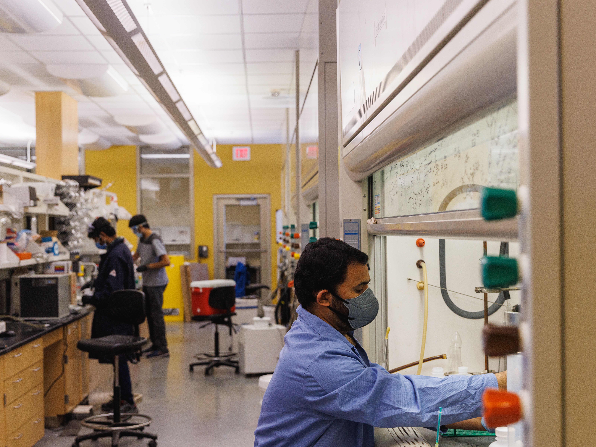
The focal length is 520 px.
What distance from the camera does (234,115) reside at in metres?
7.89

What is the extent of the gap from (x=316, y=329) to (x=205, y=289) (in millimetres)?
4987

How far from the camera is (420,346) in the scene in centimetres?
198

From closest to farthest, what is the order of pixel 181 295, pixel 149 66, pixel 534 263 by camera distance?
pixel 534 263 → pixel 149 66 → pixel 181 295

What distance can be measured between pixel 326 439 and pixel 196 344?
612cm

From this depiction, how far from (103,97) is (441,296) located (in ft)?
17.8

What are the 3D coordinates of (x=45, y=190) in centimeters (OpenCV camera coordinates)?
(-233, -31, 465)

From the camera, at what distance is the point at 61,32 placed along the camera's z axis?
4.47 meters

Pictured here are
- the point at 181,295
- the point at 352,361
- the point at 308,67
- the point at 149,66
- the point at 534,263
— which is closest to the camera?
the point at 534,263

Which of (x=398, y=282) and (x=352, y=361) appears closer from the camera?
(x=352, y=361)

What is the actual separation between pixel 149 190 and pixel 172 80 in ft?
19.2

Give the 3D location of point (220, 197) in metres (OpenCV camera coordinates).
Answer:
(-1.54, -0.51, 10.18)

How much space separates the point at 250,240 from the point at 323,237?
25.8 feet

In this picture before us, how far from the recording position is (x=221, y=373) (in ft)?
18.9

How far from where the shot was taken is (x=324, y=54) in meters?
2.81

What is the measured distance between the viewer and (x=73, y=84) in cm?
555

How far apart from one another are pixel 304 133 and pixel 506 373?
3.04 meters

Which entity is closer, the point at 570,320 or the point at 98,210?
the point at 570,320

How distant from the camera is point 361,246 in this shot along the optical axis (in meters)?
1.79

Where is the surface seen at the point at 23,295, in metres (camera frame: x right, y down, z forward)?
(-2.24, 0.59, 4.11)

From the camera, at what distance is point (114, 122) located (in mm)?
7985

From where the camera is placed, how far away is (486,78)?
677 mm

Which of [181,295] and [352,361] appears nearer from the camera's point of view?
[352,361]
